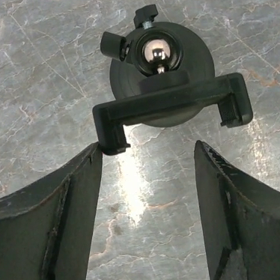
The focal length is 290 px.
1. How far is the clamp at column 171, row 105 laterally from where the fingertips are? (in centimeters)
1.1 cm to the right.
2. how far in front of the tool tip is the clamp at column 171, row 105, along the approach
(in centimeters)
0.6 cm.
